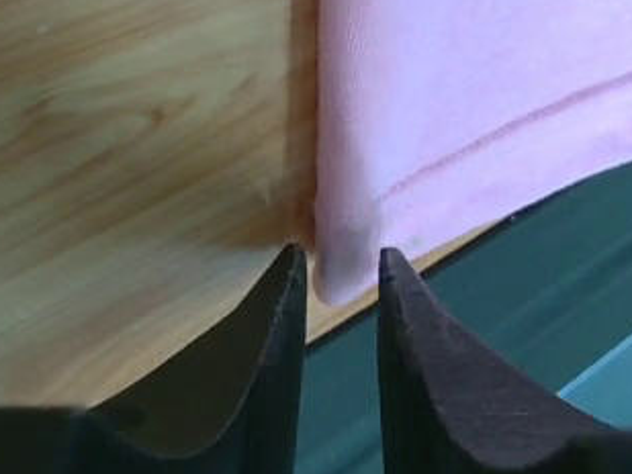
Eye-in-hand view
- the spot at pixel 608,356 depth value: 0.317 m
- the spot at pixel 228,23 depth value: 0.112 m
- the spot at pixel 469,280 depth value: 0.207 m
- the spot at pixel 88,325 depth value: 0.137 m
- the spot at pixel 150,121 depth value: 0.116 m
